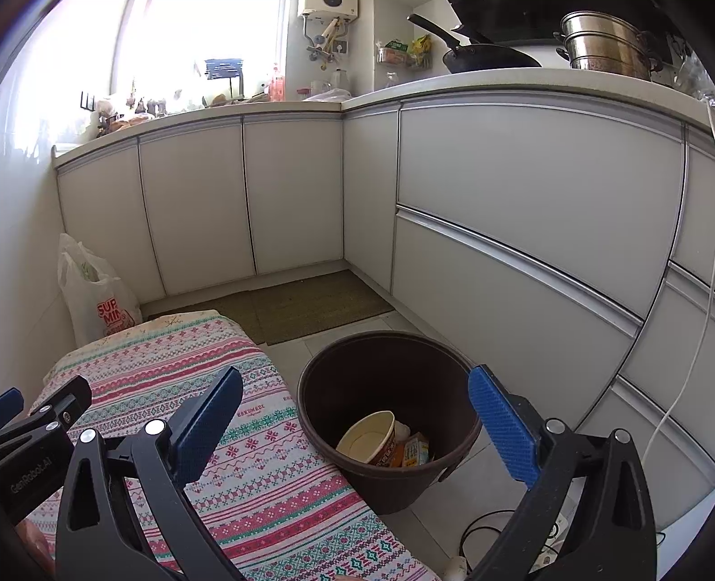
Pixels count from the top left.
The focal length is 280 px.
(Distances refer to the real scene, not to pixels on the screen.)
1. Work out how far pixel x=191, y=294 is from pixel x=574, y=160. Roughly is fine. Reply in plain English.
About 126 cm, straight-line.
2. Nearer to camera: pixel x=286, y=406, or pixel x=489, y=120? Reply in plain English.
Looks like pixel x=286, y=406.
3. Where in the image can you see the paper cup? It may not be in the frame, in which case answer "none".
x=371, y=437
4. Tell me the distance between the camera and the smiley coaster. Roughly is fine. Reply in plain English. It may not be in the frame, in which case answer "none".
none
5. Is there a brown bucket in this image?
Yes
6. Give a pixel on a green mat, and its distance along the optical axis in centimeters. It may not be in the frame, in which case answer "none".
x=303, y=308, 104 cm
